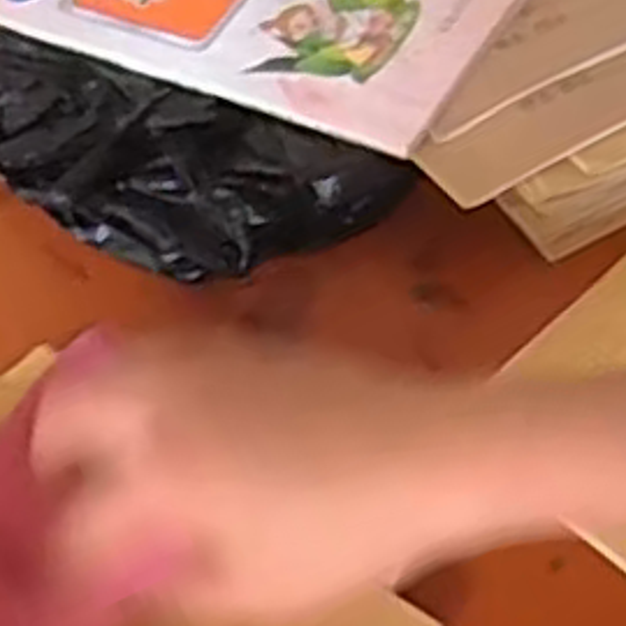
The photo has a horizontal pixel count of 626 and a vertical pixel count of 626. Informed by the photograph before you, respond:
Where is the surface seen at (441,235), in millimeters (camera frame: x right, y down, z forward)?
(54, -32, 545)

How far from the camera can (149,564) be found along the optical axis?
38.3 cm

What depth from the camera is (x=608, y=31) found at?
1.836ft

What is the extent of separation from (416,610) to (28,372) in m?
0.171

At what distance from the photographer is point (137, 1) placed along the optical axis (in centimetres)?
60.1

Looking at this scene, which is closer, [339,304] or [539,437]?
[539,437]

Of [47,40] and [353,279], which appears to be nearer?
[353,279]

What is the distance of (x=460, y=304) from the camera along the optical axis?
520mm

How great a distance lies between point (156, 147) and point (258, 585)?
24.1cm

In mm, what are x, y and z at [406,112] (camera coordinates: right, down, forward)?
(38, -81, 528)

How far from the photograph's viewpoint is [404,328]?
1.679 ft

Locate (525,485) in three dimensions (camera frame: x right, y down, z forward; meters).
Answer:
(0.058, 0.047, 0.359)

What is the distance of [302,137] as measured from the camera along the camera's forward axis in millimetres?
541

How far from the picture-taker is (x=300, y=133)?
1.782ft

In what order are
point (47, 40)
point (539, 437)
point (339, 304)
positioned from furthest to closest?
point (47, 40) > point (339, 304) > point (539, 437)

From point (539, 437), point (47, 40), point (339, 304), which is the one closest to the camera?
point (539, 437)

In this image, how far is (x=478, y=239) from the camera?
541 millimetres

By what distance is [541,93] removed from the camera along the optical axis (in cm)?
53.6

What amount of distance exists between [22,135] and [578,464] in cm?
30.5

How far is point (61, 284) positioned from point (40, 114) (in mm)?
79

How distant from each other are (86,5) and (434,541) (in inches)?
13.65

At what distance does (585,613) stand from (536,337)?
0.115 meters
